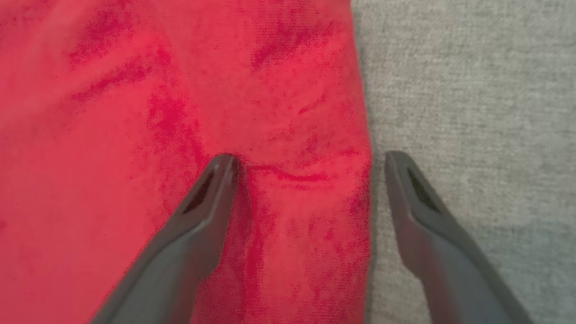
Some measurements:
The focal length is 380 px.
The 3D distance between pixel (203,72) and pixel (328,92) comes to 4.0 centimeters.
Pixel (447,128) lies at roughly 9.6 centimeters from the camera.
For pixel (203,72) versus pixel (567,14), the deeper object is pixel (203,72).
